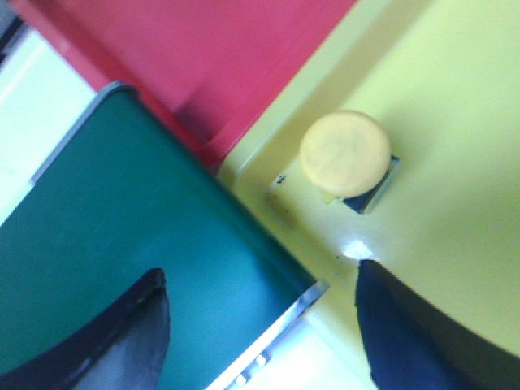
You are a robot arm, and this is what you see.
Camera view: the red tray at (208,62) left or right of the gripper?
left

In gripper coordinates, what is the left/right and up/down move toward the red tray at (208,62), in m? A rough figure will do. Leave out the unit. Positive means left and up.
[0.04, 0.05]

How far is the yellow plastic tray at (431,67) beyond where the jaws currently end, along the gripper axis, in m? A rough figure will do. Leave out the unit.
0.15

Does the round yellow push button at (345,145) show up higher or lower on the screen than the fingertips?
higher

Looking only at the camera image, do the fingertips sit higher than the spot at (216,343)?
yes

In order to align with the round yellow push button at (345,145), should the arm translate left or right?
right

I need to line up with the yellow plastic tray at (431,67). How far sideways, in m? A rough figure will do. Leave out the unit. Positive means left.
-0.10

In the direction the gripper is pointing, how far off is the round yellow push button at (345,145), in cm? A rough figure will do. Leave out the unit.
7

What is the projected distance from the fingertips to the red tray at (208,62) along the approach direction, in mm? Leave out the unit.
200

